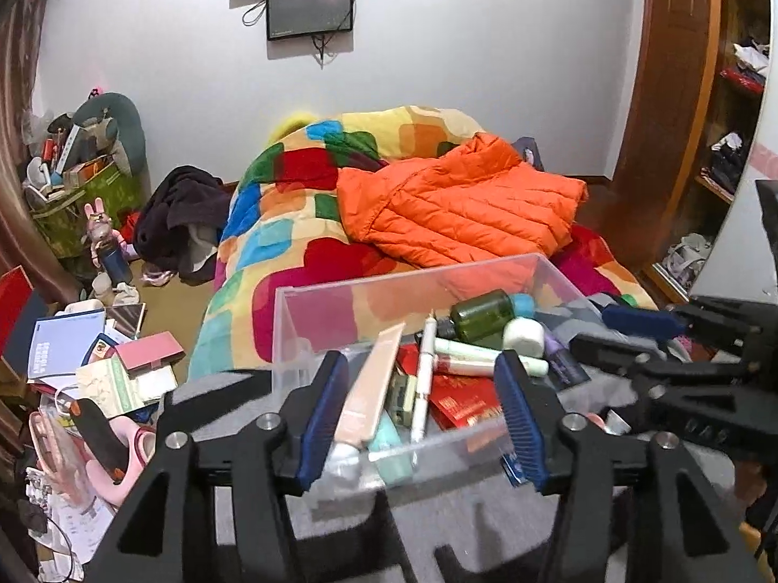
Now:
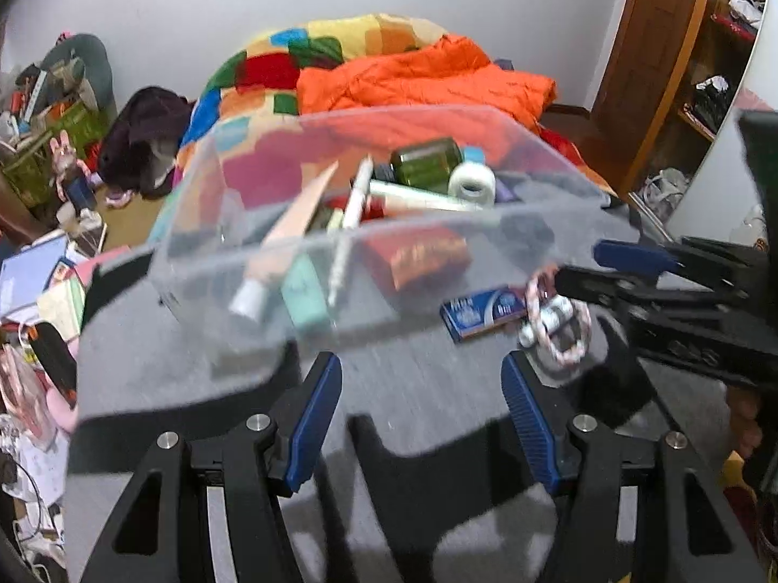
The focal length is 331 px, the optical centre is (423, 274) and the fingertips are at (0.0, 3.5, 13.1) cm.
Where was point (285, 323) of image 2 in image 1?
[374, 476]
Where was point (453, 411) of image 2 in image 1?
[512, 538]
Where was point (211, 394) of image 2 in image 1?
[314, 533]
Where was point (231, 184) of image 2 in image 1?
[300, 331]
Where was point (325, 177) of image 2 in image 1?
[394, 338]
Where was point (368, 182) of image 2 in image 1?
[433, 342]
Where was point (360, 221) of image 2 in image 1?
[431, 385]
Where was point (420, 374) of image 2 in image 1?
[486, 513]
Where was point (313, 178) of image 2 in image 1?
[380, 331]
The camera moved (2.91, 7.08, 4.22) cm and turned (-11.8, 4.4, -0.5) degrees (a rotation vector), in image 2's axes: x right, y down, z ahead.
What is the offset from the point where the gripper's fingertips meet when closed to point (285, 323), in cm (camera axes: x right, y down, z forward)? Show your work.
Match in image 1: (374, 476)
Lens distortion: too large to triangulate
Depth: about 16.4 cm
Right of the camera: about -7.3 cm
Down from the camera: about 2.6 cm
Offset = (right, down, depth) - fingertips = (-7.3, 2.6, 16.4) - (0.0, 3.5, 13.1) = (-7.3, -0.9, 3.3) cm
Would closing now pinch that exact spot? no
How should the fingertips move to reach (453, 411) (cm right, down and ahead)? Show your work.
Match in image 1: (512, 538)
Lens distortion: too large to triangulate
Depth: about 15.8 cm
Right of the camera: about 1.5 cm
Down from the camera: about 7.0 cm
Offset = (right, down, depth) - fingertips = (1.5, 7.0, 15.8) - (0.0, 3.5, 13.1) = (1.5, 3.5, 2.7) cm
Would closing now pinch that exact spot? no
